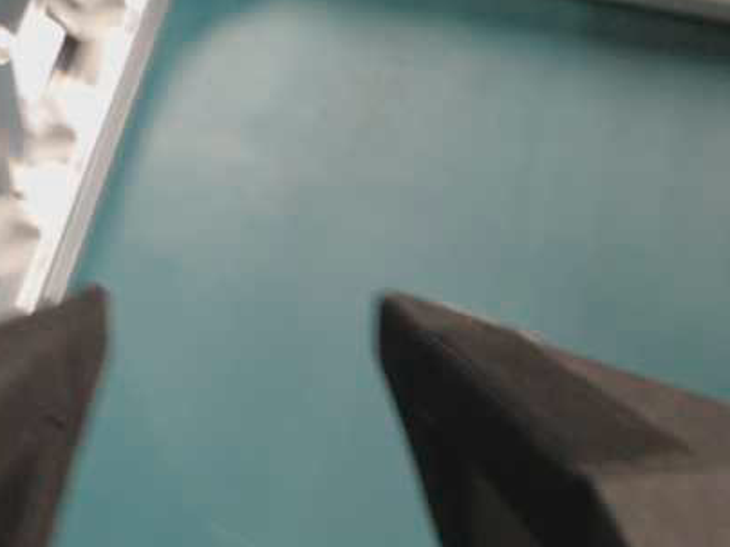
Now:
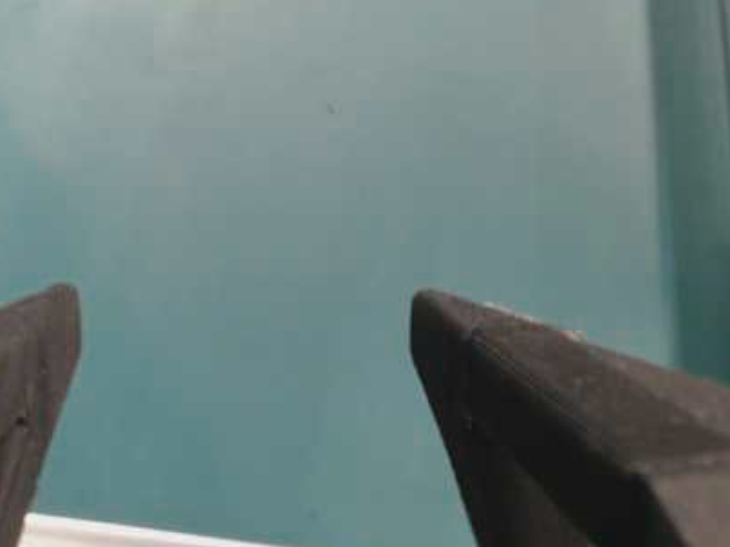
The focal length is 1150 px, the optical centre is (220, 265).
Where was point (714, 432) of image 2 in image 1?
on the gripper
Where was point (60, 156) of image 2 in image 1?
[190, 455]
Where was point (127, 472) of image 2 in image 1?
out of view
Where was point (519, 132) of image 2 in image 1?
hidden
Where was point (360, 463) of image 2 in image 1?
out of view
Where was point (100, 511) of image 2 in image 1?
out of view
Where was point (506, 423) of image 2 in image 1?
on the gripper
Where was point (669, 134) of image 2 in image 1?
out of view
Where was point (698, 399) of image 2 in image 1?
on the gripper
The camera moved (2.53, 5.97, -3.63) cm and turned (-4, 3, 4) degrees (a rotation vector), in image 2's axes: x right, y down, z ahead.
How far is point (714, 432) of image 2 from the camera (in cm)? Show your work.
Match in image 1: it moves with the camera, so can't triangulate
Depth: about 9.9 cm
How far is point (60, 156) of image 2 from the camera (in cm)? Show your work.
Match in image 1: (190, 455)
Lens distortion: small
Without the rotation = (190, 455) rotated by (4, -3, -4) degrees = (141, 377)
Shift in y = 377 - 156 = 221 px
Pixels from centre = 377 - 265 = 112 px
Depth = (focal length * move down - pixels from centre * move ahead) / shift = (1150 * 5.97 - 112 * (-3.63)) / 221 = (6865.5 - (-406.56)) / 221 = 7272.06 / 221 = 32.9 cm
